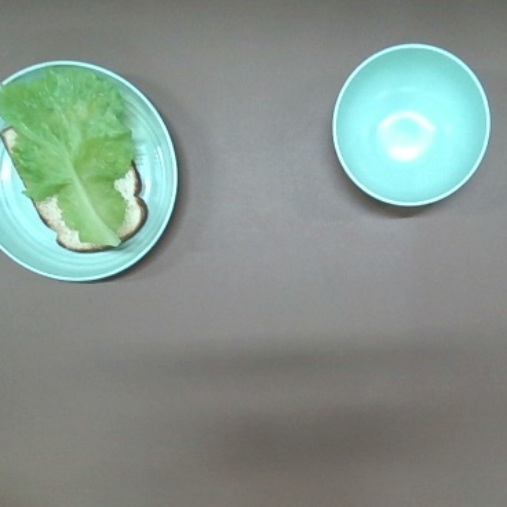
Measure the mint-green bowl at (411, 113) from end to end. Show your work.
Real size ≈ 13.7 cm
Endpoints: (411, 44), (411, 205)
Size in pixels = 205 − 44 = 161 px
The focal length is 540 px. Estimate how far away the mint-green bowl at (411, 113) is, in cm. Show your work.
Depth = focal length × real size ÷ size in pixels = 540 × 13.7 ÷ 161 = 46.0 cm
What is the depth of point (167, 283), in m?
0.53
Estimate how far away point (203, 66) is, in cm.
50.5
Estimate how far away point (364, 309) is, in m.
0.54
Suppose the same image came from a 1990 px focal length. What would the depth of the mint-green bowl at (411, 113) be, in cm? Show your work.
Depth = focal length × real size ÷ size in pixels = 1990 × 13.7 ÷ 161 = 169.3 cm
